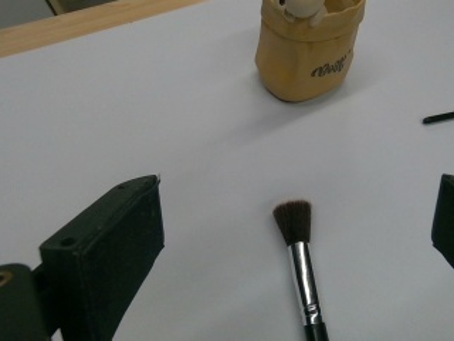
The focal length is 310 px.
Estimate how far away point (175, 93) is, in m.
0.277
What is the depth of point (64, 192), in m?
0.220
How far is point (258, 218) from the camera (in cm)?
20.9
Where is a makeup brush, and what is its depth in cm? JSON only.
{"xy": [291, 212], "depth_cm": 20.1}
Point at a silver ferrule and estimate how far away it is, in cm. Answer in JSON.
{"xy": [300, 247], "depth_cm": 19.1}
